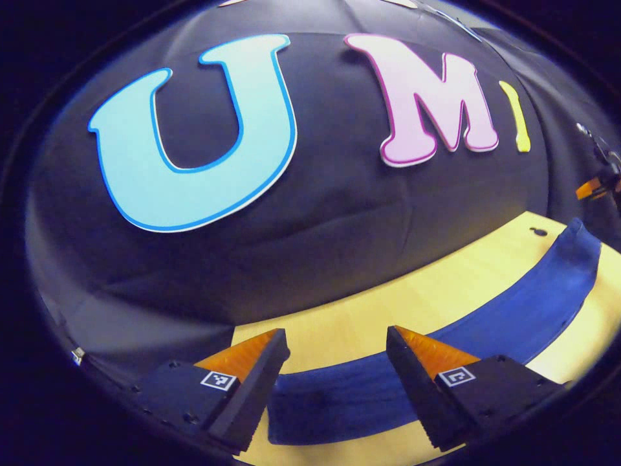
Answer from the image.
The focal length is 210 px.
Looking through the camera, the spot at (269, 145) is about 10 inches away.
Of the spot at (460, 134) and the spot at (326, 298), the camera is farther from the spot at (326, 298).
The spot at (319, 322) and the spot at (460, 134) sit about 22 inches from each other.
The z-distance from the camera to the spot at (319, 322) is 18 inches.
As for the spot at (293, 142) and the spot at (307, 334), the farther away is the spot at (307, 334).
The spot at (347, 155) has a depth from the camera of 12 inches.
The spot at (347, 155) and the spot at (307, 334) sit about 17 inches from each other.
